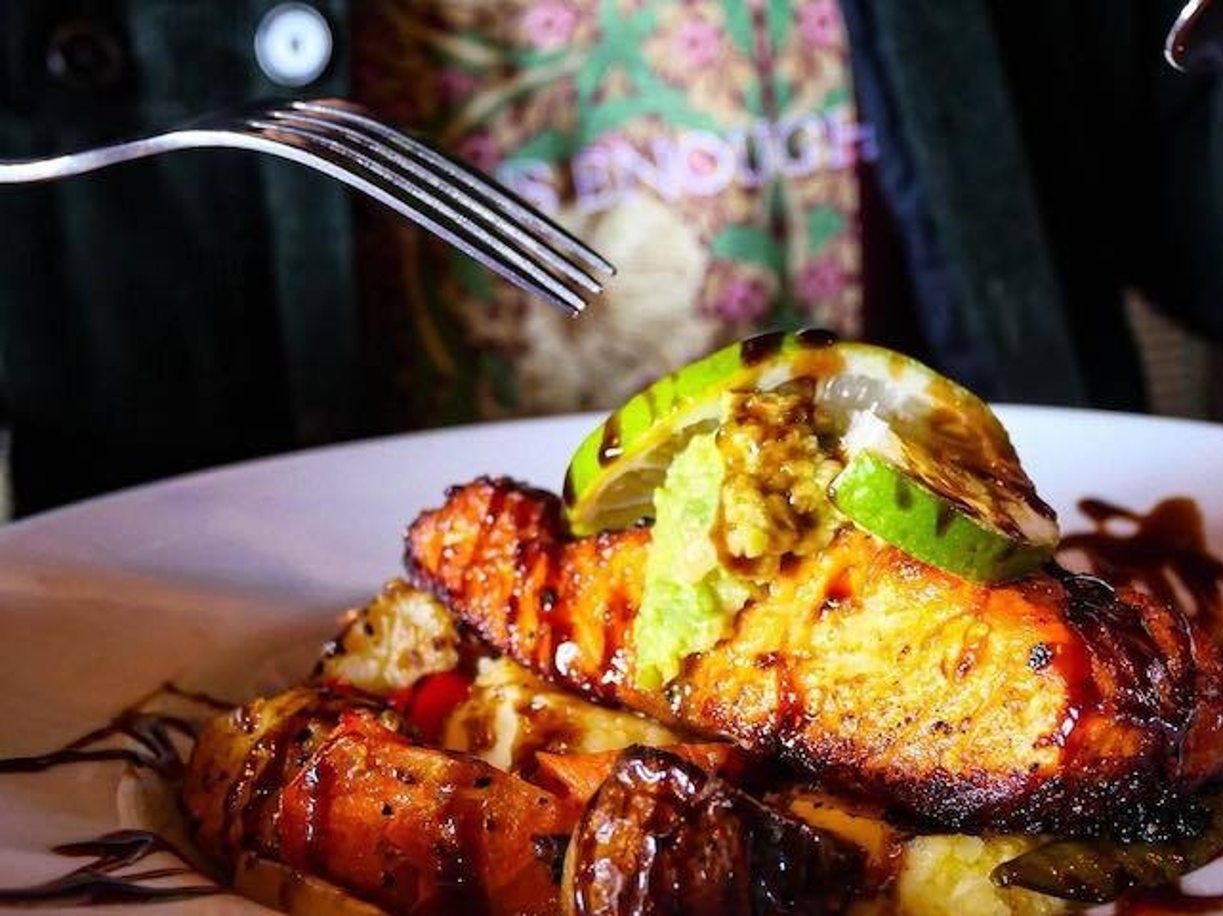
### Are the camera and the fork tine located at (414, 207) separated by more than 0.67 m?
no

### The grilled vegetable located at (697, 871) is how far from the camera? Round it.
Around 0.28 m.

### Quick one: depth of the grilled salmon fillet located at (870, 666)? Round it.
Its depth is about 0.32 m.

